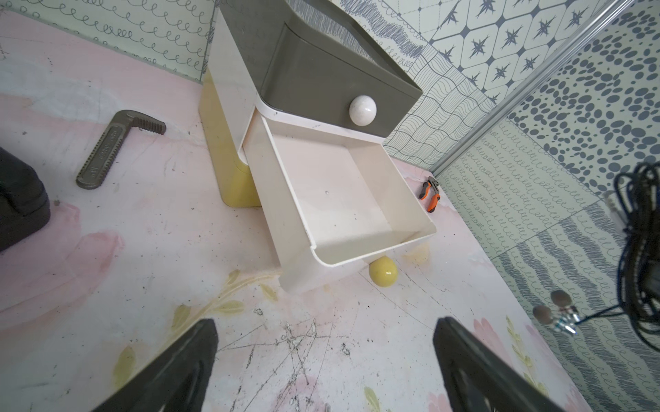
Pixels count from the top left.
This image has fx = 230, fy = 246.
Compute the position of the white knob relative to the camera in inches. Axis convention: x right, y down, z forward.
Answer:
[1.5, -3.6, 9.3]
